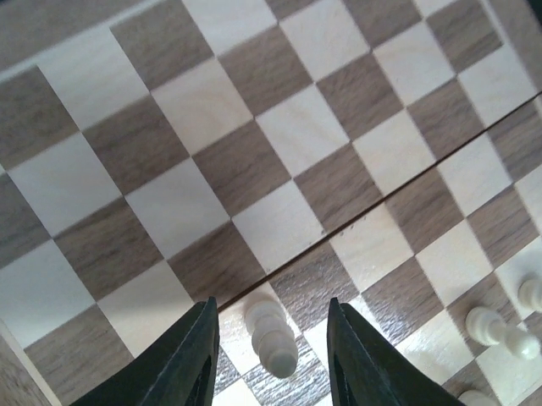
distance from camera to the cream pawn at column 271, row 337?
Approx. 0.110 meters.

Less than 0.12 meters between the lens and the point at column 489, row 161?
No.

Roughly how far is the point at column 36, row 73 from the point at column 216, row 286 in the actual scene?
Approx. 0.107 meters.

Which of the point at column 461, row 37 and the point at column 36, row 73 is at the front, depth-wise?
The point at column 36, row 73.

How far off is the point at column 216, row 286 from whoever took this picture?
Approx. 0.134 meters.

Find the distance between the point at column 228, row 104 and the camera.
Approx. 0.136 meters.

Depth estimate for the point at column 263, row 58, please.
Approx. 0.139 meters.

Give the depth of the point at column 35, row 310 relative to the camera.
Approx. 0.124 meters.

